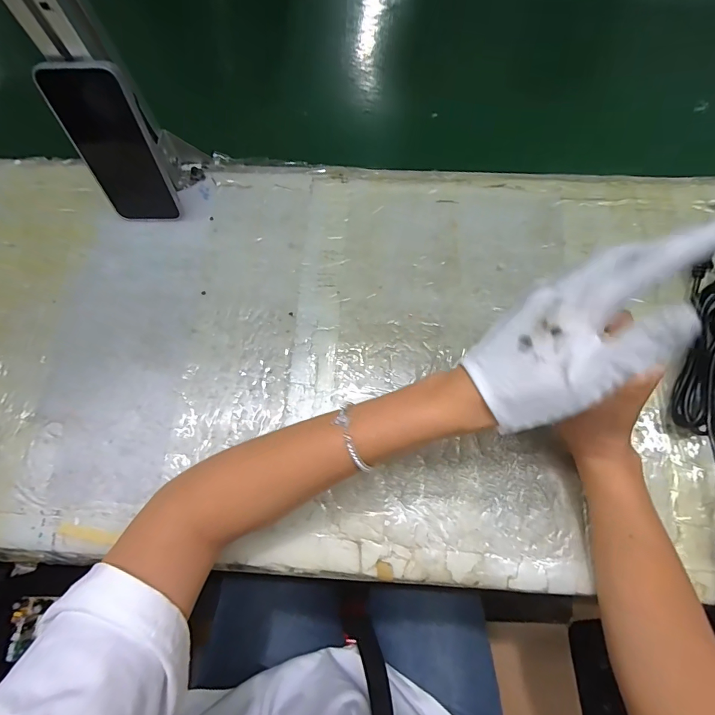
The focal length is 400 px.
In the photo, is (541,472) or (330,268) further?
(330,268)

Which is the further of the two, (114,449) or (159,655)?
(114,449)

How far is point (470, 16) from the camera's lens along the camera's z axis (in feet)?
2.252

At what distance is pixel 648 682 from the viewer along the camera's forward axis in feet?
0.922

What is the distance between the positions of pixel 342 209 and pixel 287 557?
0.355 metres

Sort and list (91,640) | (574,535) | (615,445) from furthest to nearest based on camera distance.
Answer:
(574,535)
(615,445)
(91,640)

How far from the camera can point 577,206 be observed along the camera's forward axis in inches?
17.18

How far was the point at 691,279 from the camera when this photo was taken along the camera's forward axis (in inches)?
15.86

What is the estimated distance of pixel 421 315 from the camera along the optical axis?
1.340 feet

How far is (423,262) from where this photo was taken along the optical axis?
0.425 meters

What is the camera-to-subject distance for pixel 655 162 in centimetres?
72.5

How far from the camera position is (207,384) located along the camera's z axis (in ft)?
1.279

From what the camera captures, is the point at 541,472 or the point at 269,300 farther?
the point at 269,300

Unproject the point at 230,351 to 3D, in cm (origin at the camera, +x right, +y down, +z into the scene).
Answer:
(-12.7, -0.6, 39.9)

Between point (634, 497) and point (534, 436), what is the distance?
8.7cm

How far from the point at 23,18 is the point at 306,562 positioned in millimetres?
484

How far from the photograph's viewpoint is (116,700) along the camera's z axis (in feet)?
0.660

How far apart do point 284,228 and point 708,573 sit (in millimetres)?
501

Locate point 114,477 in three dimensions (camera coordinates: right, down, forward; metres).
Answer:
(-0.221, 0.109, 0.366)

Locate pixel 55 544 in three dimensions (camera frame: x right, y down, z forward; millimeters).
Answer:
(-262, 162, 348)

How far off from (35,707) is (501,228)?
49.8 cm

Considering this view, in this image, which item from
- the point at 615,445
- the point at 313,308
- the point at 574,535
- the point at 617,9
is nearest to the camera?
the point at 615,445

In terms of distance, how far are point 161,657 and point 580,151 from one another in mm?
935
